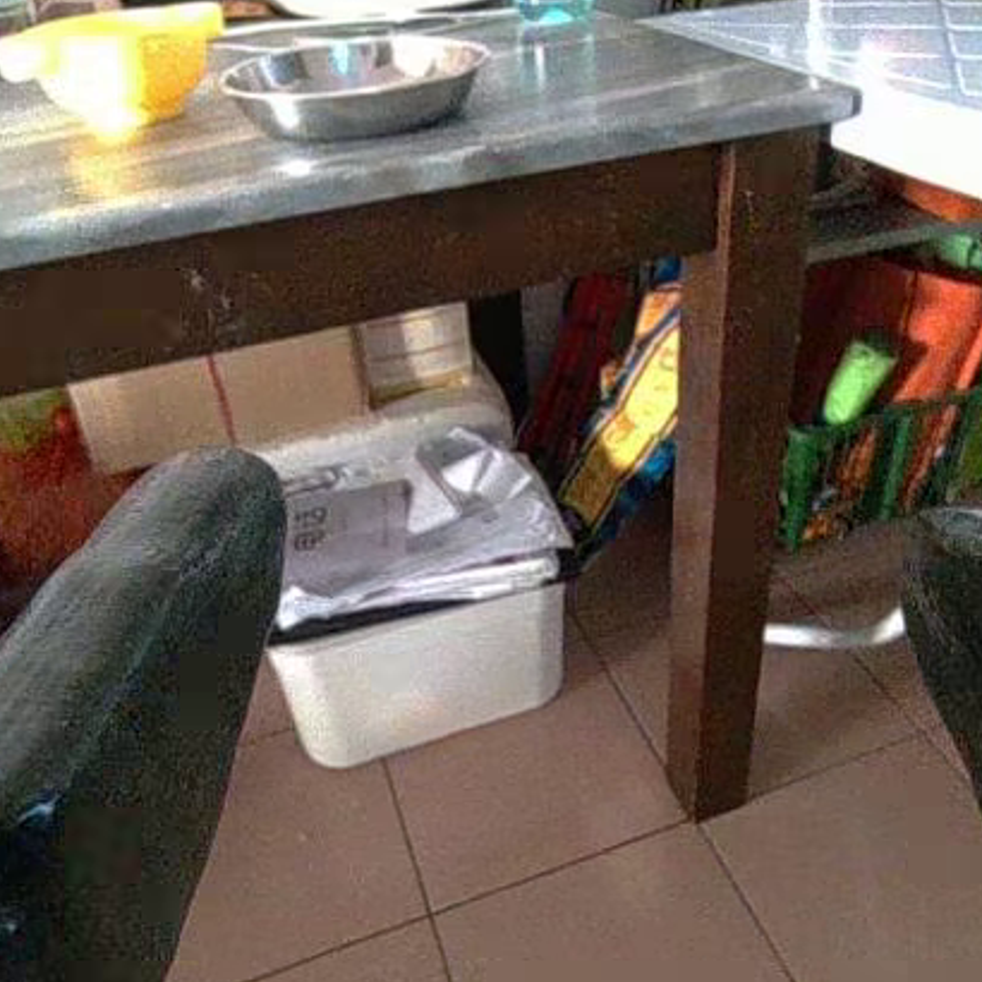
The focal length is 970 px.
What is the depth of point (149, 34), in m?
0.559
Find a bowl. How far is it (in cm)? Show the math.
Pixel: (341, 97)
Edges: (236, 98), (475, 78)
Apparent size = sqrt((475 - 236)^2 + (98 - 78)^2) = 240 px
Physical size: about 13.0 cm
Distance from the camera = focal length * physical size / apparent size = 970 * 13.0 / 240 = 52.5 cm
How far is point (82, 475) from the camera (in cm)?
104.6
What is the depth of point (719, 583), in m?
0.784
